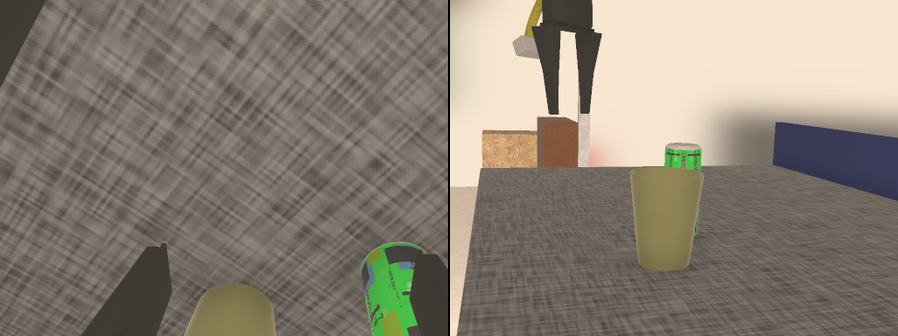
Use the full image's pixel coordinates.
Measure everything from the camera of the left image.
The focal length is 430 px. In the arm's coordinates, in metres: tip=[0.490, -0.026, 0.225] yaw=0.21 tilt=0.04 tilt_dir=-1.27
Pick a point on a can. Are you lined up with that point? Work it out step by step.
Can: at (393, 309)
Spot straight below the gripper: (292, 74)
Error right in the image ≈ 0.063 m
Error up in the image ≈ -0.127 m
Image right, in the arm's axes = (cos(yaw), sin(yaw)) = (cos(0.21), sin(0.21)) = (0.978, 0.208)
Image up, in the arm's axes = (-sin(yaw), cos(yaw)) = (-0.208, 0.978)
Move = error right × image right + error up × image up = 0.063 × (0.978, 0.208) + (-0.127) × (-0.208, 0.978) = (0.088, -0.111) m
New position = tip + move = (0.490, -0.026) + (0.088, -0.111) = (0.578, -0.137) m
Length of the move = √(0.088² + (-0.111)²) = 0.142 m
Lined up (within 0.02 m)? 0.142 ≥ 0.02, so no
